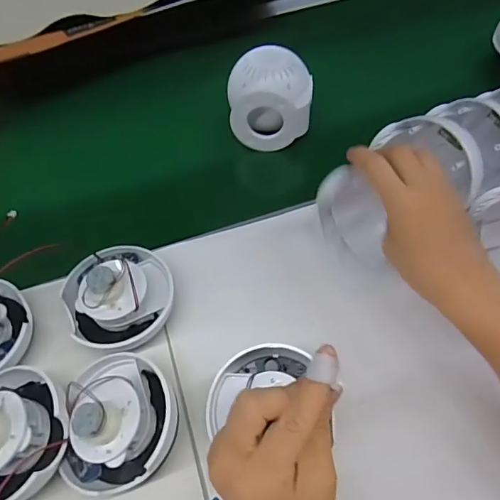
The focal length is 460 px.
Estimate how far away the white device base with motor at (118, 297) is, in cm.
43.7
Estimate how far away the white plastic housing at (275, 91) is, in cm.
58.8
